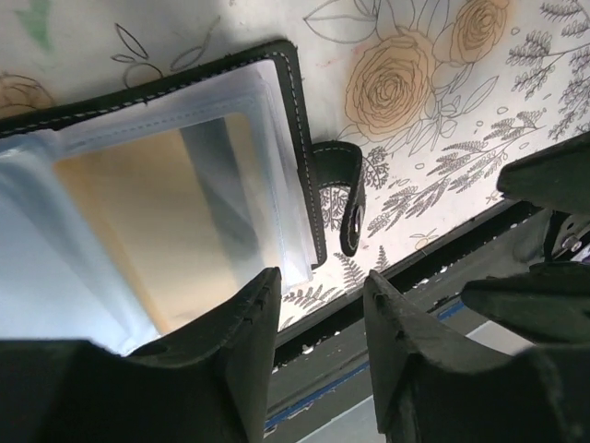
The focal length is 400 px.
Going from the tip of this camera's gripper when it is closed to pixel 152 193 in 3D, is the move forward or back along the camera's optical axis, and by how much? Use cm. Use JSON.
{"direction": "back", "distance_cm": 2.4}

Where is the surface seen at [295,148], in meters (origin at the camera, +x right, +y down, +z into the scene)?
(0.000, -0.026, 0.141)

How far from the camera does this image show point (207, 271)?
15.3cm

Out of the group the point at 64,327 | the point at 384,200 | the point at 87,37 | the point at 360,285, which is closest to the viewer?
the point at 87,37

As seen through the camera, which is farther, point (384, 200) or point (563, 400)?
point (384, 200)

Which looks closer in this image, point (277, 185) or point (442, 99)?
point (277, 185)

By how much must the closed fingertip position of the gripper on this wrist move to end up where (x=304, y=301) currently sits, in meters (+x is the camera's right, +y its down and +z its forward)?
(-0.004, 0.022, 0.062)

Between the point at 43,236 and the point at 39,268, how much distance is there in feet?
0.040

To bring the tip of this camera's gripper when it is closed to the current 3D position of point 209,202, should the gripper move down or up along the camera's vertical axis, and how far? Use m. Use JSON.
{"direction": "up", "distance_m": 0.027}

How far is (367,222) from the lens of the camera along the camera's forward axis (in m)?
0.190

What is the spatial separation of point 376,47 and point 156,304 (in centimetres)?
12.3

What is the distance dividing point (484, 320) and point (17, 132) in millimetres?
341

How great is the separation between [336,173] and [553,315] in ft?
0.294

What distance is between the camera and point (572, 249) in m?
0.297

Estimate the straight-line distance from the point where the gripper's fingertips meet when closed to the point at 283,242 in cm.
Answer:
2.1

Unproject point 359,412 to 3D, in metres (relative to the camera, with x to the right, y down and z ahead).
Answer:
(0.056, 0.167, 0.341)

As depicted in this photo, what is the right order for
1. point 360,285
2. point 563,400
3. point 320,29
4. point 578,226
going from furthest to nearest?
point 578,226
point 360,285
point 320,29
point 563,400

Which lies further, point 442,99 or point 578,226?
point 578,226

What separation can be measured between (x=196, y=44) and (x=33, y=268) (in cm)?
8.3

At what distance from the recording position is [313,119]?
0.143m

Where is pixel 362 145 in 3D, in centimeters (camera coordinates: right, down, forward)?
(2.8, -3.1, 15.9)

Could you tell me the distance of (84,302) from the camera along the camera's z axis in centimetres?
14.0

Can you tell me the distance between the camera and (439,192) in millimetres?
199

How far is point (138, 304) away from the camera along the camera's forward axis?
0.150m

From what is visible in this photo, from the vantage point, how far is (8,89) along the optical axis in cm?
10.3

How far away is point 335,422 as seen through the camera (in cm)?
33.4

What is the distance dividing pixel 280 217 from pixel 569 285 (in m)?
0.094
